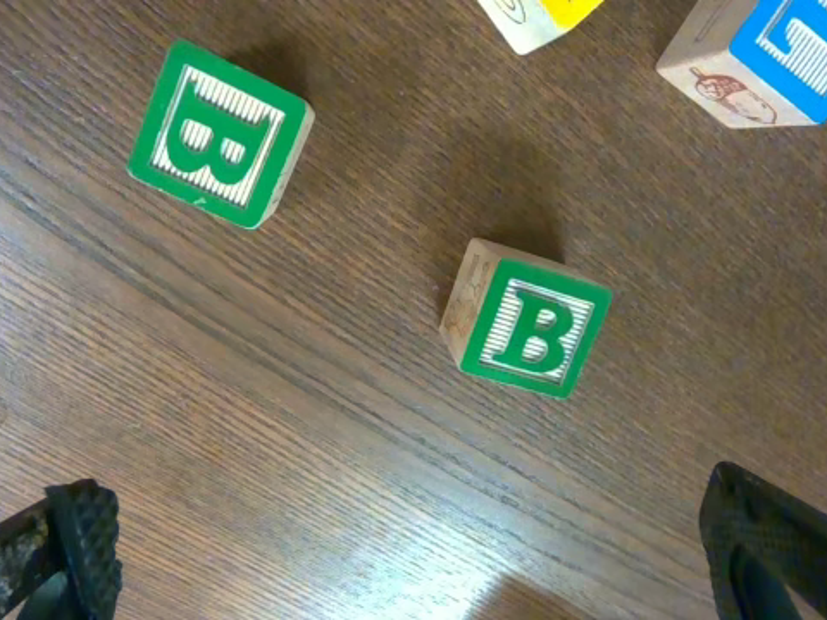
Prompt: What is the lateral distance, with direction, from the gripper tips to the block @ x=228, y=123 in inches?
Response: left by 1.3

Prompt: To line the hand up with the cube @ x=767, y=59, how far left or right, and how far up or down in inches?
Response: right by 3.3, then up by 2.7

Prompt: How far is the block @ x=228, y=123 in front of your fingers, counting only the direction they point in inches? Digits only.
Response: 2.0

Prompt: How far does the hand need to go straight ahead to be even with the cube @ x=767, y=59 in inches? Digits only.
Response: 2.4

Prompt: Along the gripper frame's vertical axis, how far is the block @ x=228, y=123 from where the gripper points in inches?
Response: up by 2.2

